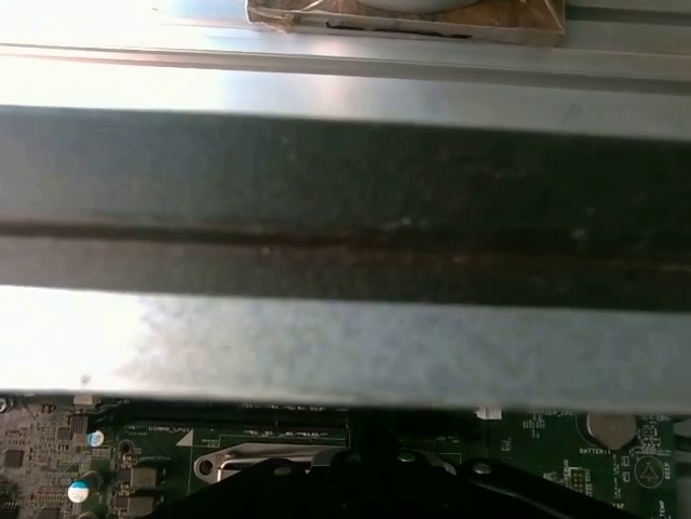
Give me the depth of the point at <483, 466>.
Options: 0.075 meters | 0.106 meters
0.106 meters
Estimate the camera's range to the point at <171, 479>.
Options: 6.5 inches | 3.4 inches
6.5 inches
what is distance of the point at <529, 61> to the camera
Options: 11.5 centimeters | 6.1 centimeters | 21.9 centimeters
21.9 centimeters
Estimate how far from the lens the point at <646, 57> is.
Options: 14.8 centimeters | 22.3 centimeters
22.3 centimeters
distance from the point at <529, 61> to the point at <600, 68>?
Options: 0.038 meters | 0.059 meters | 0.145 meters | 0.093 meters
0.038 meters
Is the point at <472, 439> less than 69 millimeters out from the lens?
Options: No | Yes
No
